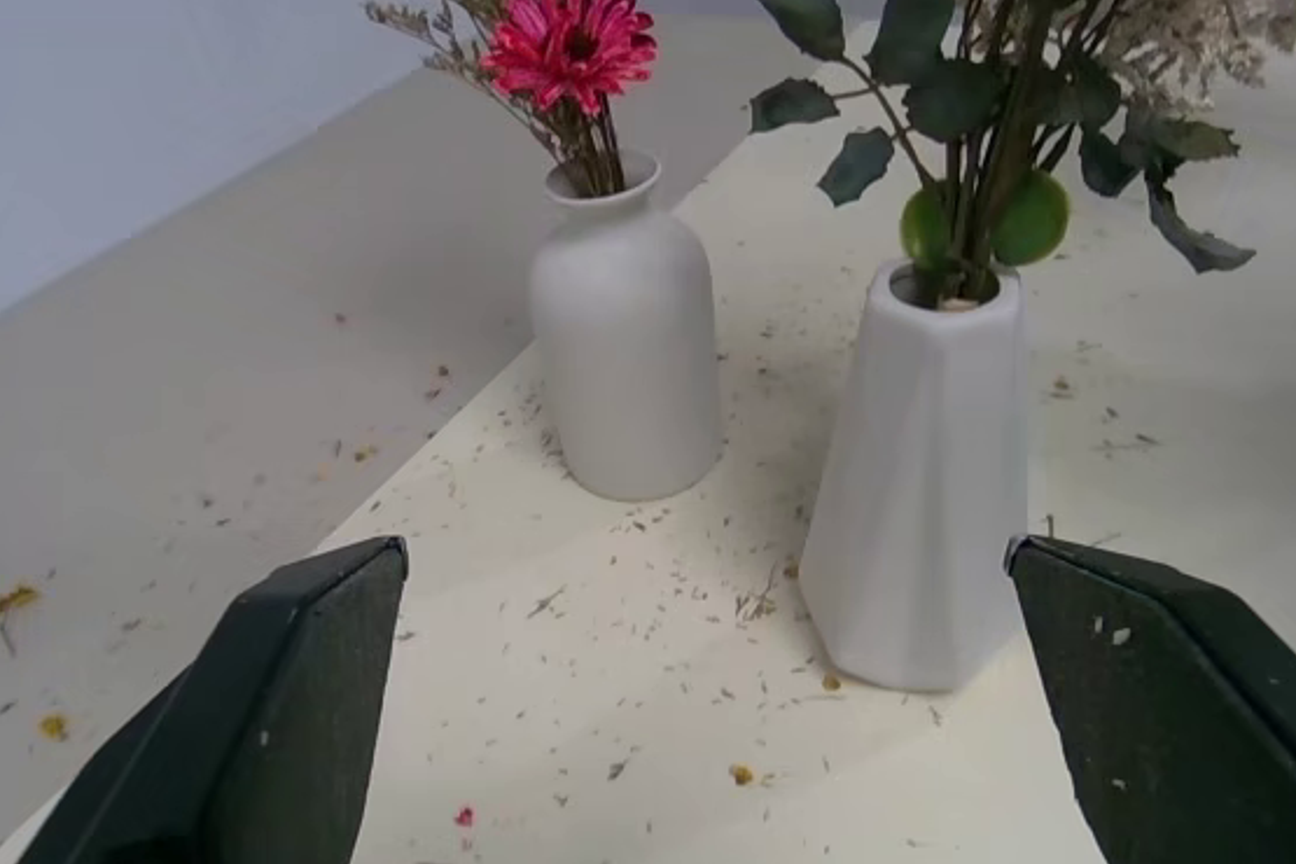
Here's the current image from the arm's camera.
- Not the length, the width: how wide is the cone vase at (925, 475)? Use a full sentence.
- To grasp the cone vase at (925, 475), the gripper must open about 60 millimeters.
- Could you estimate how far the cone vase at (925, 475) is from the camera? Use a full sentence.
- From the lens, the cone vase at (925, 475) is about 256 millimeters away.
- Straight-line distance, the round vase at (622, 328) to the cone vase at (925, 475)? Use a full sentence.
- A string stretched from the round vase at (622, 328) to the cone vase at (925, 475) would measure 138 millimeters.
